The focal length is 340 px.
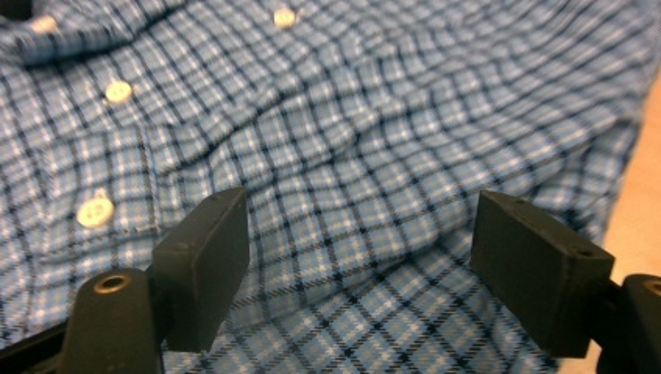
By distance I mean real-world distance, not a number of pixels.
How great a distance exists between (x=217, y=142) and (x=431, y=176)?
0.247ft

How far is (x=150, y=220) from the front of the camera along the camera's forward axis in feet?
0.344

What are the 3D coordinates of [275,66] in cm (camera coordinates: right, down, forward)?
(-2.4, -5.3, 14.8)

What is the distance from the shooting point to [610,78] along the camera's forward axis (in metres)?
0.113

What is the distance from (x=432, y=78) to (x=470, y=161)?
0.048 metres

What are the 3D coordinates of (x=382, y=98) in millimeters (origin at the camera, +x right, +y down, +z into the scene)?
(21, -35, 135)

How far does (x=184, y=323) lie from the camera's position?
63mm

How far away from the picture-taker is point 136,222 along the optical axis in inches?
4.08

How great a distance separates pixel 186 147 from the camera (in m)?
0.122

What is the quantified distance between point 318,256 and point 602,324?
2.51 inches

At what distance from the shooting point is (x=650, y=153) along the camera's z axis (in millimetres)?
127

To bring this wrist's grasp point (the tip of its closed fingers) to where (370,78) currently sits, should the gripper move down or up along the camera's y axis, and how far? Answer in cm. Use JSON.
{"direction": "up", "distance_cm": 5.0}

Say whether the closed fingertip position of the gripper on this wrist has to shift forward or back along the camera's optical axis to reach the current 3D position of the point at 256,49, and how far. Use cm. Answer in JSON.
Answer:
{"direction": "forward", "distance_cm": 3.9}

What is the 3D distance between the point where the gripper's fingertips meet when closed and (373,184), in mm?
9

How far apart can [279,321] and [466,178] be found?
6.9 centimetres

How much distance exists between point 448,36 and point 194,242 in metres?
0.143

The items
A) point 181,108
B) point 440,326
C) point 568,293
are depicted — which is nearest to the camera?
point 568,293

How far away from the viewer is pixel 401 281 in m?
0.102

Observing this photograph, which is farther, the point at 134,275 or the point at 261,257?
the point at 261,257

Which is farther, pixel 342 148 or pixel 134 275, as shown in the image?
pixel 342 148

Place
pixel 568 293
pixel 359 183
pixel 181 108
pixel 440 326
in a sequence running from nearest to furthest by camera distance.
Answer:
1. pixel 568 293
2. pixel 440 326
3. pixel 359 183
4. pixel 181 108

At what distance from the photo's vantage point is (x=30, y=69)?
0.153 metres

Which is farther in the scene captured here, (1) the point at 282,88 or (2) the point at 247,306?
(1) the point at 282,88

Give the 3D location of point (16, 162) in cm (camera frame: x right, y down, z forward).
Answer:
(-11.8, -0.9, 12.7)

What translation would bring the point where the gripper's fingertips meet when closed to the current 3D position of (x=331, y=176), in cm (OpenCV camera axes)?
(-0.8, -1.0, 0.7)

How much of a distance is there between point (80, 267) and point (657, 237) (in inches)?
7.12

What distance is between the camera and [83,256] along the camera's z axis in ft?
0.327
